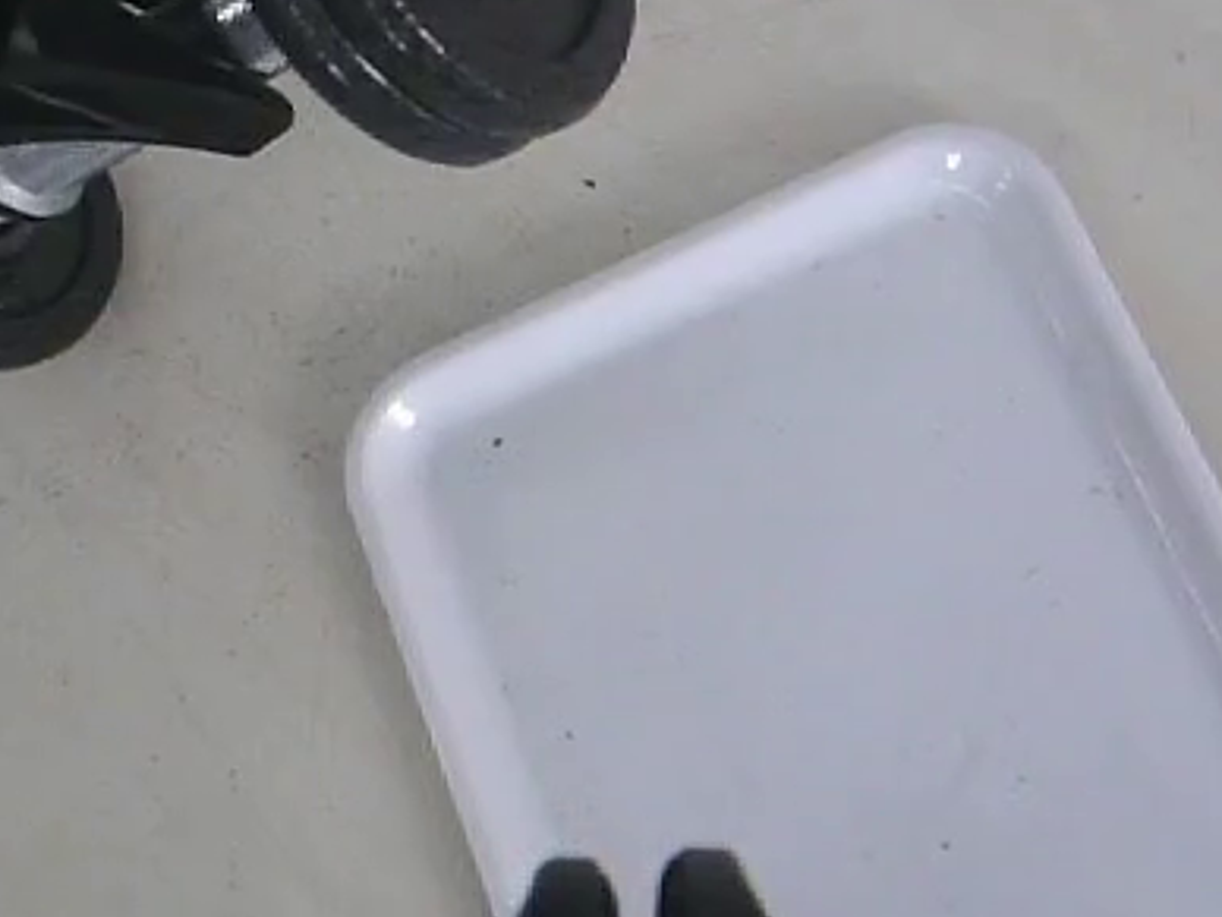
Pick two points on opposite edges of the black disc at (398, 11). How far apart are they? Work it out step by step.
True size ≈ 7.0 cm
Opposite edges: (259, 11), (634, 11)
Size in pixels = 634 − 259 = 375 px
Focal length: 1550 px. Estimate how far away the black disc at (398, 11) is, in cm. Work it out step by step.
Distance = focal length × true size / size in pixels = 1550 × 7.0 / 375 = 28.9 cm
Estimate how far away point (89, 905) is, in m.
0.411
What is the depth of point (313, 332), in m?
0.430
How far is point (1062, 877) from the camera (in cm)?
36.3
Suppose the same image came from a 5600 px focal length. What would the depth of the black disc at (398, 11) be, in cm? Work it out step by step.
Distance = focal length × true size / size in pixels = 5600 × 7.0 / 375 = 104.5 cm
